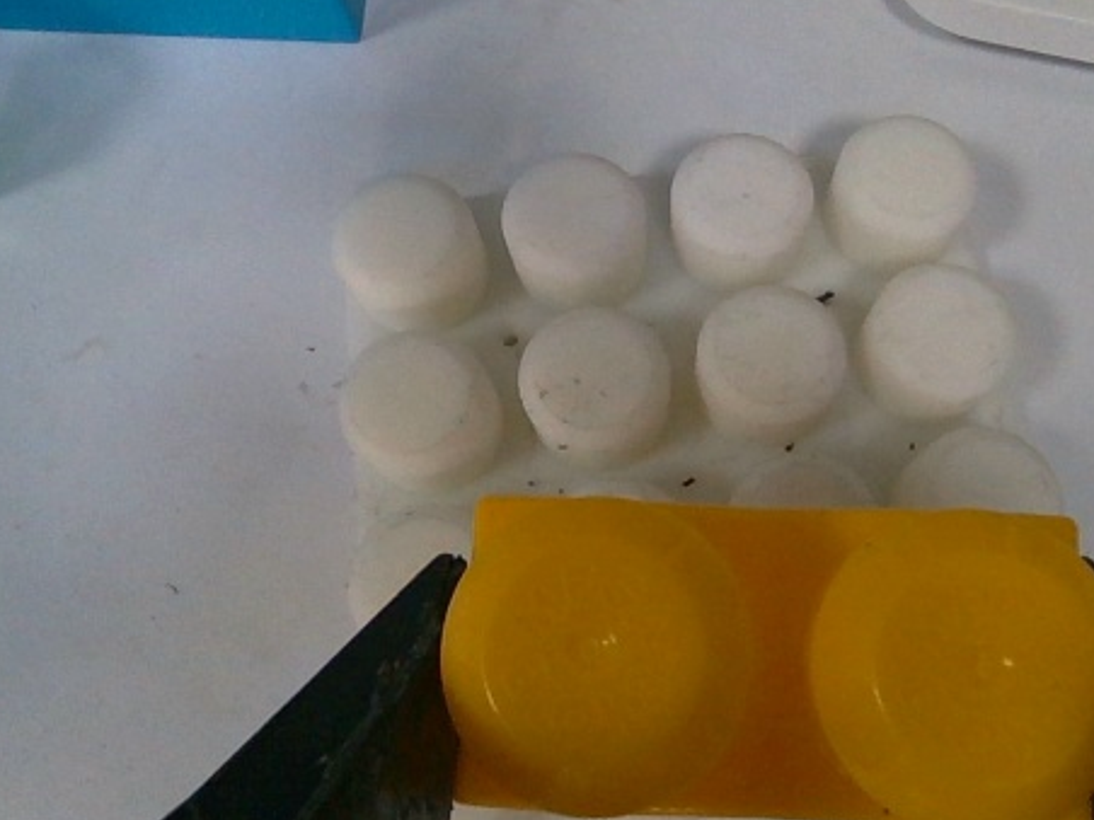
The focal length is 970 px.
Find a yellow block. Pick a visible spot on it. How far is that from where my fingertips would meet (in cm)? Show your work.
Where the fingertips would meet: at (762, 593), depth ≈ 10.2 cm
Yellow block: at (891, 668), depth ≈ 7.8 cm
Forward = object depth - fingertip depth = 7.8 - 10.2 = -2.4 cm
Right of the fingertips ≈ 0.8 cm
Down from the fingertips ≈ 0.2 cm
Total distance = sqrt(forward^2 + right^2 + down^2) = sqrt((-2.4)^2 + 0.8^2 + 0.2^2) = 2.5 cm
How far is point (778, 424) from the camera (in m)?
0.167
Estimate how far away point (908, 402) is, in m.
0.171
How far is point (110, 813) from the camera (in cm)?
16.6
